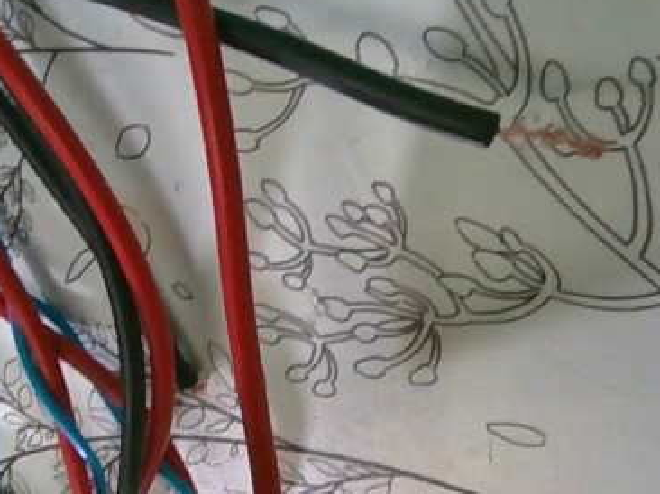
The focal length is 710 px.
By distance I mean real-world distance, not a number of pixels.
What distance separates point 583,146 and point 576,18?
0.013 m

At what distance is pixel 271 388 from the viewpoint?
9.9 centimetres

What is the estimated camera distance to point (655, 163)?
74 millimetres

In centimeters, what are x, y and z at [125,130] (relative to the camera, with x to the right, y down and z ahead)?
(-2.7, -1.6, 9.3)

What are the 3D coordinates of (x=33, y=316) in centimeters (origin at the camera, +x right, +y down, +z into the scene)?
(-4.6, 1.1, 10.4)

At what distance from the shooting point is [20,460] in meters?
0.123

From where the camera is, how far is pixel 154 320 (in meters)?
0.091

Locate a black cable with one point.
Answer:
(275, 45)

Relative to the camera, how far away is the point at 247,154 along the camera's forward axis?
0.289 feet

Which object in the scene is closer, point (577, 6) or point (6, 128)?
point (577, 6)

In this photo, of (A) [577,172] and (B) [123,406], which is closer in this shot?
(A) [577,172]

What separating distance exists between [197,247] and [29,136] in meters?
0.028

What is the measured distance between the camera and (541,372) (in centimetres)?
8.5

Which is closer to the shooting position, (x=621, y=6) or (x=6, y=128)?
(x=621, y=6)

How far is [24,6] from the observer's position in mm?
92

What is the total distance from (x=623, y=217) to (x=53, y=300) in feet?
0.265

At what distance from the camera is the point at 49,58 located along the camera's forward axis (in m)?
0.093

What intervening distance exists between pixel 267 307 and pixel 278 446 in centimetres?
2.2
